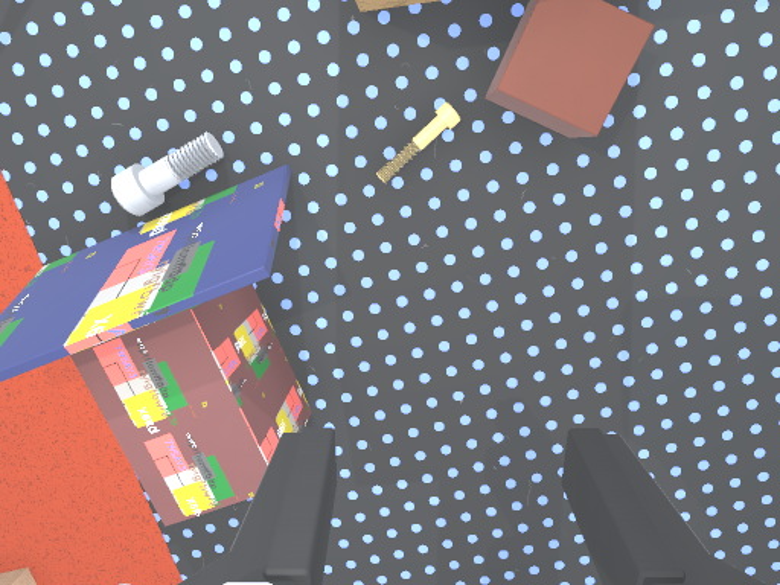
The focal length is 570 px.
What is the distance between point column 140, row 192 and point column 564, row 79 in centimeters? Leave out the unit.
21.9
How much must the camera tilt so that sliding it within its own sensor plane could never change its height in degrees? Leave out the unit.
15
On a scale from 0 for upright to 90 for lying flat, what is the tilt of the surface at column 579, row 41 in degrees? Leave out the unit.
90
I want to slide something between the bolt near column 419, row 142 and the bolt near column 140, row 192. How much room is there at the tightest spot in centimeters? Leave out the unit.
8.3
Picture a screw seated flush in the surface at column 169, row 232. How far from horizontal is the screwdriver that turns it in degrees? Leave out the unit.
19
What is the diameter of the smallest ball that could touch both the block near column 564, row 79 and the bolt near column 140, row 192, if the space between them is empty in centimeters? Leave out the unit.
14.4
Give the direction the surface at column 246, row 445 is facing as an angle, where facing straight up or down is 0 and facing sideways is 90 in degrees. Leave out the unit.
0
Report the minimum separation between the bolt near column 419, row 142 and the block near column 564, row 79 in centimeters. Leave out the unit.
1.6
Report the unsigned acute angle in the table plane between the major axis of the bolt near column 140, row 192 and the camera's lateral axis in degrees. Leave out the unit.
28
